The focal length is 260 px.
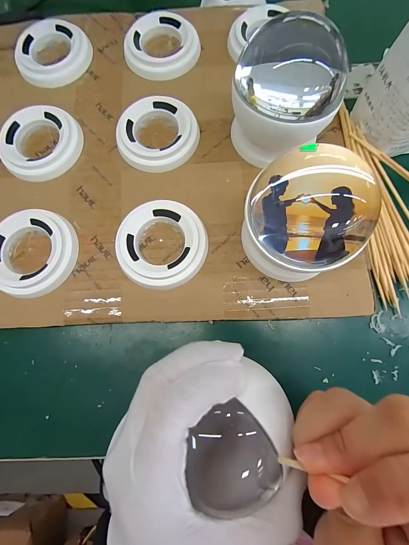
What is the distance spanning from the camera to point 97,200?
21.9 cm

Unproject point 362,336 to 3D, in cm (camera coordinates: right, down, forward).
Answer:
(12.2, 5.0, 19.7)

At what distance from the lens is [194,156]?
0.738 ft

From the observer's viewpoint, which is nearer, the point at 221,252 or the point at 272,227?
the point at 272,227

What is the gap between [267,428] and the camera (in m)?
0.121

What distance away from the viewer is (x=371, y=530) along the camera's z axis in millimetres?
102

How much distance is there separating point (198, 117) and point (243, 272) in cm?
15.0

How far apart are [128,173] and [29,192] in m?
0.089

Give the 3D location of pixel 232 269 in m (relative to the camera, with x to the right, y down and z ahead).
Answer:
(0.023, -0.003, 0.202)

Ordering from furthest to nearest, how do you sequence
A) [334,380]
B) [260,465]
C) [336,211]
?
1. [334,380]
2. [336,211]
3. [260,465]

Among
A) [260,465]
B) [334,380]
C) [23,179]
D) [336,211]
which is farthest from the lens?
[23,179]

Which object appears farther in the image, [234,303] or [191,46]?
[191,46]

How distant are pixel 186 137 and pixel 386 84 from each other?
0.509 feet

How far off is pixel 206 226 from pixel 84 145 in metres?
0.137

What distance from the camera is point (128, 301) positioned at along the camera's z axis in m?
0.199

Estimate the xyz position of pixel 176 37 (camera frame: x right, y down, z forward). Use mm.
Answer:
(-28, -234, 255)

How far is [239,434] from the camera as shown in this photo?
5.14 inches

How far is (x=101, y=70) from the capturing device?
251 millimetres

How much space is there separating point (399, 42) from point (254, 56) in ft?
0.331

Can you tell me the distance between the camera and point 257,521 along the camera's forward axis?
0.123m

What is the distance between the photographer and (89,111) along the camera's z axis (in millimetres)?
241

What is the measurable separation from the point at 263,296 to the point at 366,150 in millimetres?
156
